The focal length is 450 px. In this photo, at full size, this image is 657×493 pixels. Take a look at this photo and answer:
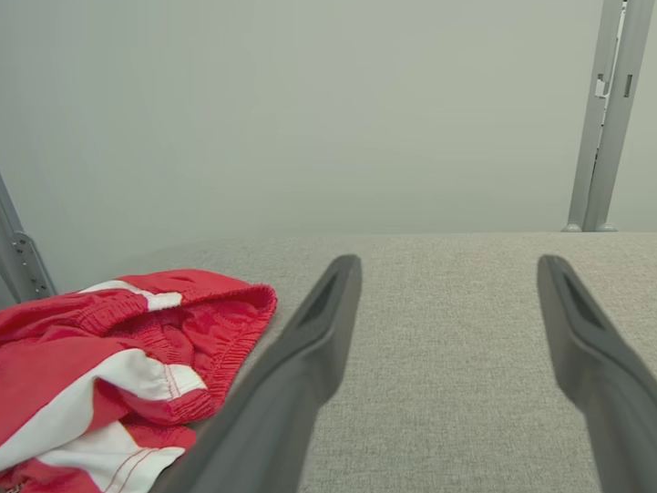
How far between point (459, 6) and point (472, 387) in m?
0.561

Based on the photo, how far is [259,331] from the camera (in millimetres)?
335

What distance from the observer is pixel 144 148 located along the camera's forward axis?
31.05 inches

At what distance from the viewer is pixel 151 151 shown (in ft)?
2.591

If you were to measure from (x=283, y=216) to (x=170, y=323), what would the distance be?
0.479 meters

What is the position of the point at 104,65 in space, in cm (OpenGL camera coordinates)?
(-32.7, 27.1, -73.4)

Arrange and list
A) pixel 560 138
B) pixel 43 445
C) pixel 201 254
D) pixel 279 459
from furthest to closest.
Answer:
pixel 560 138
pixel 201 254
pixel 43 445
pixel 279 459

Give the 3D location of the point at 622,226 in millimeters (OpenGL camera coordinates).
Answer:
(529, 37, -715)

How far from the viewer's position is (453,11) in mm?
612

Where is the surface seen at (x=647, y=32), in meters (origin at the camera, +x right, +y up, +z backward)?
(0.469, 0.324, -0.571)

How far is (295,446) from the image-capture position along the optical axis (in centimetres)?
7.4

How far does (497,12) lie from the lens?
601mm

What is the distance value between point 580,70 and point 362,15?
0.339 m

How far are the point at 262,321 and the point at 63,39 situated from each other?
0.622 meters

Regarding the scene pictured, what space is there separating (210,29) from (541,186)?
569mm

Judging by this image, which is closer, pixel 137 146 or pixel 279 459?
pixel 279 459

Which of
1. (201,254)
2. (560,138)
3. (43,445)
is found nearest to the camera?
(43,445)

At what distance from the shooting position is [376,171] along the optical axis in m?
0.743

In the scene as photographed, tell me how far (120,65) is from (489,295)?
658 mm

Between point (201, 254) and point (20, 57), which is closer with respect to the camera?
point (201, 254)

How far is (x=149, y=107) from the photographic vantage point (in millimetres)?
755

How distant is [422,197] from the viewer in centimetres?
75.0
